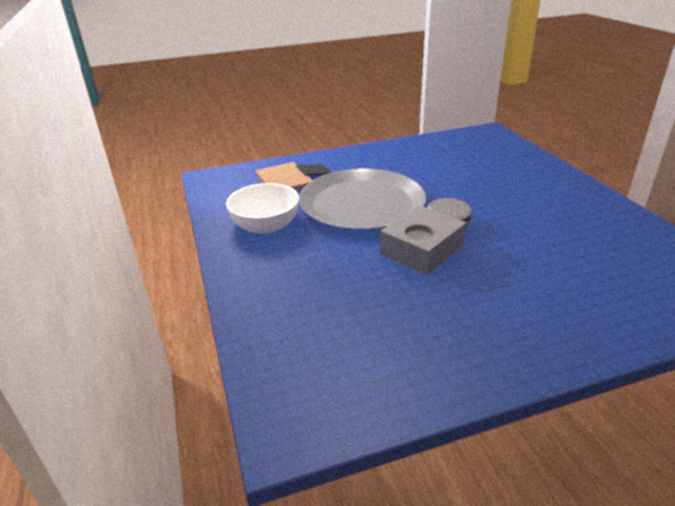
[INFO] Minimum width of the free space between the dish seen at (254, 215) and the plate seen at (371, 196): 0.8 cm
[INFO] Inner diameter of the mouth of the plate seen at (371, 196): 26.0 cm
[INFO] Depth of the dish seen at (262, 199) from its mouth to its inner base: 4.3 cm
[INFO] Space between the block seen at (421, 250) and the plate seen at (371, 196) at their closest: 1.4 cm
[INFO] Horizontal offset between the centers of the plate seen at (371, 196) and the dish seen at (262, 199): 20.8 cm
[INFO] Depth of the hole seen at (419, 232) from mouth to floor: 1.3 cm
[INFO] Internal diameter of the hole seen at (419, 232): 5.1 cm
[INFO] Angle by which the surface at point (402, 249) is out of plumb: 0°
